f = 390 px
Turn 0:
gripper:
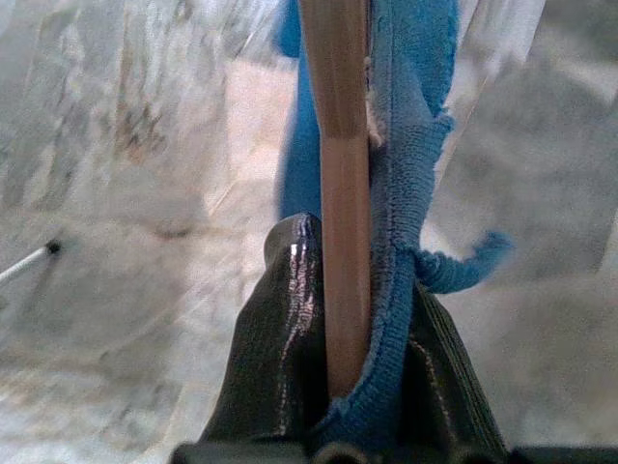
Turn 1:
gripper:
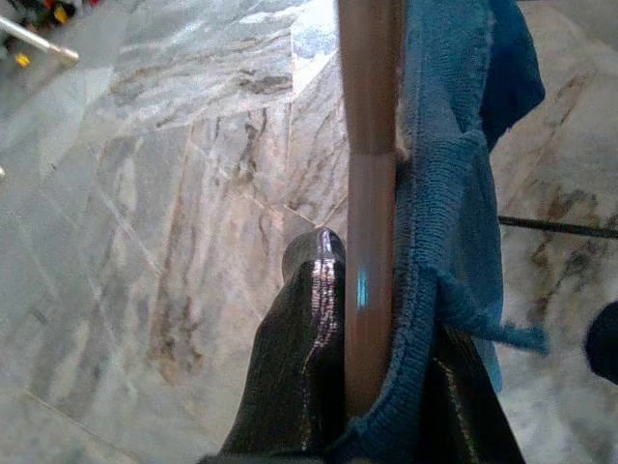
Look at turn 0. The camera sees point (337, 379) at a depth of 58mm.
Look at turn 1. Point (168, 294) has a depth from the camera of 925mm.
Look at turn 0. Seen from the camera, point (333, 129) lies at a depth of 67mm.
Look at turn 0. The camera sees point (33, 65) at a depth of 1186mm.
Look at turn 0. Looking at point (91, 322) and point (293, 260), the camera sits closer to point (293, 260).
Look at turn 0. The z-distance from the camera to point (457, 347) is 60mm.
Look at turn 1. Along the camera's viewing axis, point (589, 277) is 693mm out.
